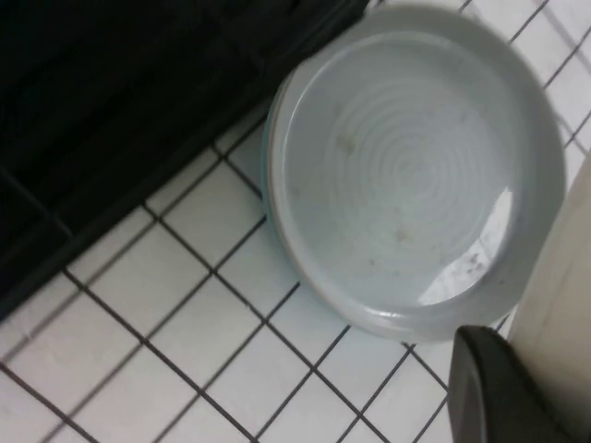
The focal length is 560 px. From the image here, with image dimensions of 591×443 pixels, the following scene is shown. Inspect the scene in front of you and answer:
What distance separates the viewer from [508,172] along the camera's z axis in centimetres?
36.0

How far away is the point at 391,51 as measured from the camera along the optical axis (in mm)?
328

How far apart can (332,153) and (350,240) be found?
1.98 inches

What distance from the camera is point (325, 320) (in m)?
0.334

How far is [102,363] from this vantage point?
0.934 ft

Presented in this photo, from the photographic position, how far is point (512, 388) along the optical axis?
3.48 inches

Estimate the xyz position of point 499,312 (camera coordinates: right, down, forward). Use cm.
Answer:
(12.0, 5.1, 33.7)

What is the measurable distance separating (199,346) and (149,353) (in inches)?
1.05

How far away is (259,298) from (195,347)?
0.145 feet

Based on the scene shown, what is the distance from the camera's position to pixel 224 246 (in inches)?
12.36

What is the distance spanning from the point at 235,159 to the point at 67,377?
5.62 inches

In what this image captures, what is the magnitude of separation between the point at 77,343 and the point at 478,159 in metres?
0.255

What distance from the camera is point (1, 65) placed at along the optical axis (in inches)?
10.52

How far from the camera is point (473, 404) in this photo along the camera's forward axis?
0.098 metres

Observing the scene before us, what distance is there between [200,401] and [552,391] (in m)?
0.241

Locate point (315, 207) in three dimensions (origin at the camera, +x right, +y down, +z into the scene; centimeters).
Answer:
(1.0, -1.1, 31.0)

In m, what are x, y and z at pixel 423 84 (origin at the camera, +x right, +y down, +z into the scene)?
(0.076, -0.086, 0.341)

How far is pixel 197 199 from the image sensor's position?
310 mm
